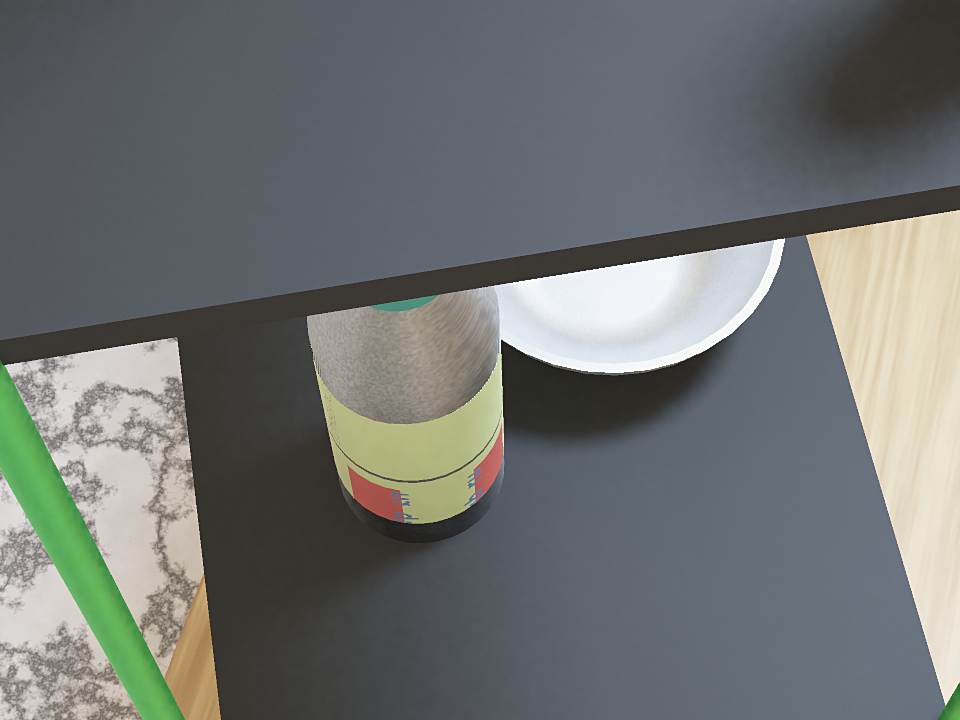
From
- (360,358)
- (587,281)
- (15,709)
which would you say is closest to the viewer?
(360,358)

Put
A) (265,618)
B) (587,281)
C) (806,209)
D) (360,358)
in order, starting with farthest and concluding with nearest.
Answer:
1. (587,281)
2. (265,618)
3. (360,358)
4. (806,209)

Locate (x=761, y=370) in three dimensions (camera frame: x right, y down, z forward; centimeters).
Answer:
(8.8, 0.3, 61.4)

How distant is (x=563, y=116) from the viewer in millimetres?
302

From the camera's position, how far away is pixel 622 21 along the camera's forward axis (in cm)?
31.0

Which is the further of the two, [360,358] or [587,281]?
[587,281]

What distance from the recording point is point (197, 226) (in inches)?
11.57

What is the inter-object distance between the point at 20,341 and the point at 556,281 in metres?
0.352

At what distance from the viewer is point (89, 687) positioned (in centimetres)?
181.8

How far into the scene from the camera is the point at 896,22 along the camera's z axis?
12.15 inches

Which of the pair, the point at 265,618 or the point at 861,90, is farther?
the point at 265,618

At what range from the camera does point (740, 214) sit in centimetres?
29.3

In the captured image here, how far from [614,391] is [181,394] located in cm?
139.1

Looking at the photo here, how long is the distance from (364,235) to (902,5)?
9.4 centimetres

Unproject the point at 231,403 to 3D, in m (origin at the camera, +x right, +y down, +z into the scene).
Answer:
(-0.078, 0.014, 0.613)

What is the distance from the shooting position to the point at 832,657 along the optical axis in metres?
0.569

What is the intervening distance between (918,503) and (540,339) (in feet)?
1.219

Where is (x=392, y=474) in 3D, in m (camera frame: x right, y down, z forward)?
(-0.024, 0.032, 0.547)

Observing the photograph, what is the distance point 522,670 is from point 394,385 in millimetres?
112

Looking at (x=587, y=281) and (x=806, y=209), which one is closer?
(x=806, y=209)

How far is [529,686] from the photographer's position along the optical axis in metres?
0.567

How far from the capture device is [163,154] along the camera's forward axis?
11.82 inches

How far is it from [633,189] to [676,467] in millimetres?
311
